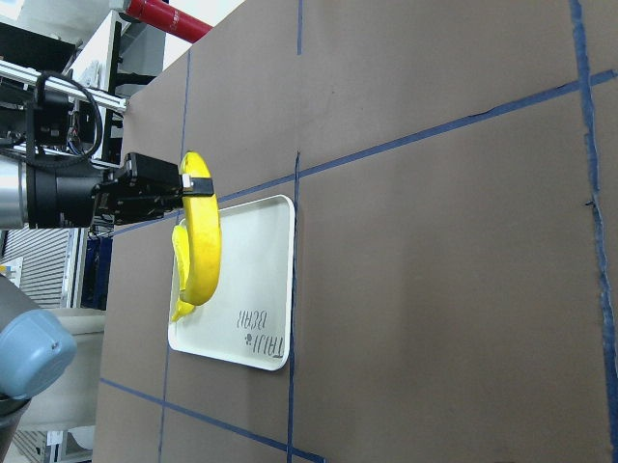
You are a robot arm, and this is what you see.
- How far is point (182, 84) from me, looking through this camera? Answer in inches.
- Roughly 42.0 in
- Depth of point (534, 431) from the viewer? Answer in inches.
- Roughly 15.6 in
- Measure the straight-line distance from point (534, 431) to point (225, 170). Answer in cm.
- Roughly 66.0 cm
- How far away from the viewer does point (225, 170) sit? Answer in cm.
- Roughly 86.1 cm
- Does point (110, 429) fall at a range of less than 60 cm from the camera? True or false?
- False
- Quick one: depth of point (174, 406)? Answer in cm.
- Roughly 88.3 cm
